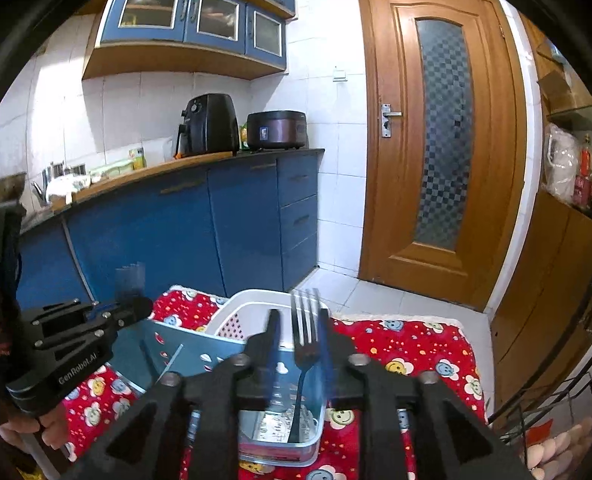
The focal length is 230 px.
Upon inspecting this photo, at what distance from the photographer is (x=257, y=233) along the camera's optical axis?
3.186 ft

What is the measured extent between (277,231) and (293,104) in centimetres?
80.5

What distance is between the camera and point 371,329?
30.5 cm

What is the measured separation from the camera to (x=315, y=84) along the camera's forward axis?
1117 millimetres

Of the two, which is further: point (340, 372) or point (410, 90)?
point (410, 90)

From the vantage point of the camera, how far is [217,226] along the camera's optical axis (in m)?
0.772

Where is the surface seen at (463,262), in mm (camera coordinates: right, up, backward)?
(911, -103, -1015)

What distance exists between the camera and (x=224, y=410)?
52 millimetres

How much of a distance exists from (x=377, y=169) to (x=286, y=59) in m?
0.886

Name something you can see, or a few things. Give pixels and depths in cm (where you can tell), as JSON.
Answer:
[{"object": "dark metal fork", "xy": [305, 335], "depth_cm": 13.9}, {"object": "clear plastic box", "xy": [282, 433]}, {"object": "blue holder", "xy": [176, 354], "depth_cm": 16.2}]

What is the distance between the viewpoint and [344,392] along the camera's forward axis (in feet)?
0.208

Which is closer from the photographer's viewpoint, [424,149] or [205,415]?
[205,415]

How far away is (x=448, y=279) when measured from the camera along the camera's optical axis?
109.3 cm

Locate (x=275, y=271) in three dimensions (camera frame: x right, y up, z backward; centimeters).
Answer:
(-10.4, -15.6, -114.5)

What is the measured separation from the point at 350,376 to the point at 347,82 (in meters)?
1.343

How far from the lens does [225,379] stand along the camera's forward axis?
65mm

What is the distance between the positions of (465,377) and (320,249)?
1.328m

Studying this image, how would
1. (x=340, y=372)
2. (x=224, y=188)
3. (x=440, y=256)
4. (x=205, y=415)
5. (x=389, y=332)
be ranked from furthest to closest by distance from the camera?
1. (x=440, y=256)
2. (x=224, y=188)
3. (x=389, y=332)
4. (x=340, y=372)
5. (x=205, y=415)
